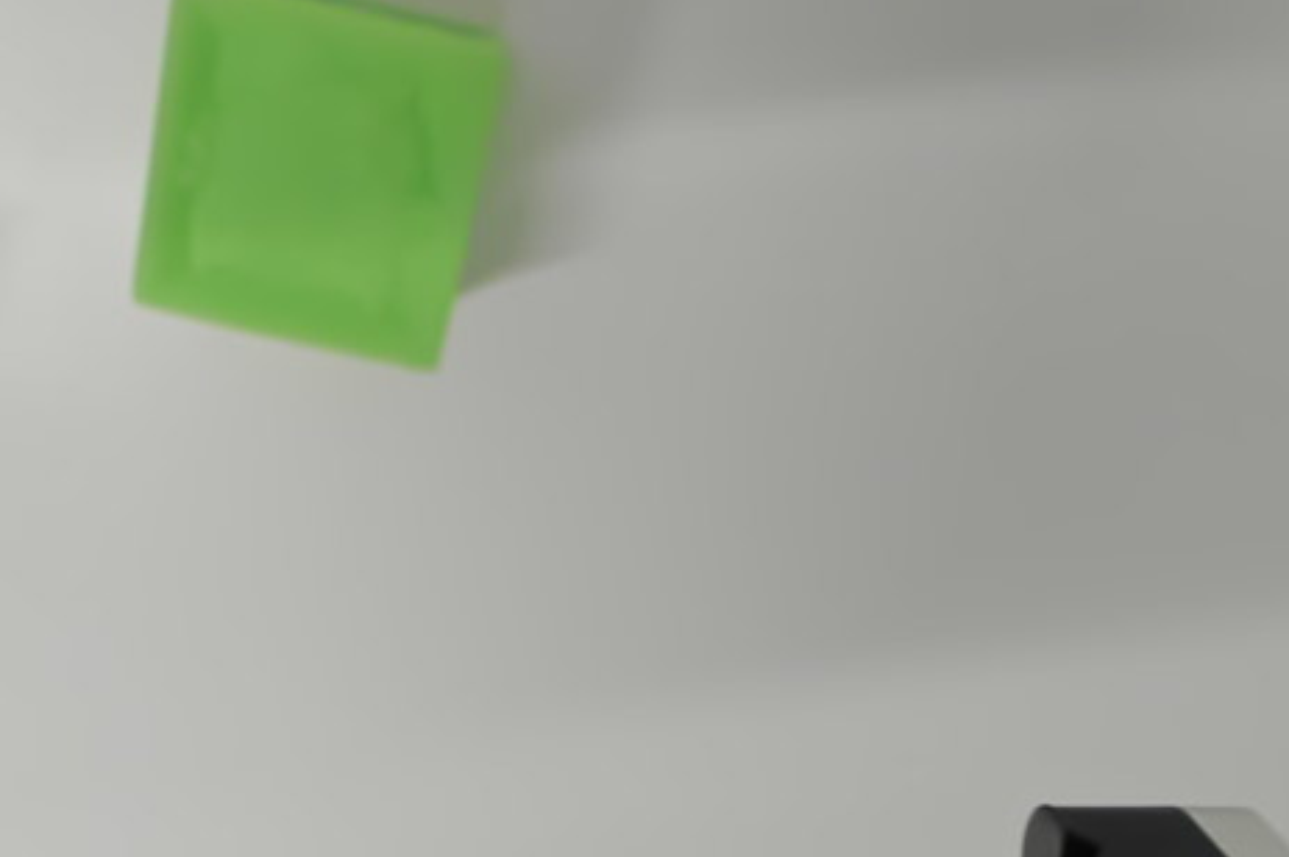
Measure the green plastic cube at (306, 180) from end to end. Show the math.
Physical size ≈ 5.5 cm
Endpoints: (270, 331), (350, 1)
Size in pixels = √((350 − 270)² + (331 − 1)²) = 340 px
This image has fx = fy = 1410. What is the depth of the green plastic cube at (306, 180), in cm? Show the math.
Distance from the camera = focal length × physical size ÷ size in pixels = 1410 × 5.5 ÷ 340 = 22.8 cm
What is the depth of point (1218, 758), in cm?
32.5
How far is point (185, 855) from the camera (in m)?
0.332
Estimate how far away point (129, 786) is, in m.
0.325
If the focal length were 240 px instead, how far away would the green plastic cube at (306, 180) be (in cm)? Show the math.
Distance from the camera = focal length × physical size ÷ size in pixels = 240 × 5.5 ÷ 340 = 3.9 cm
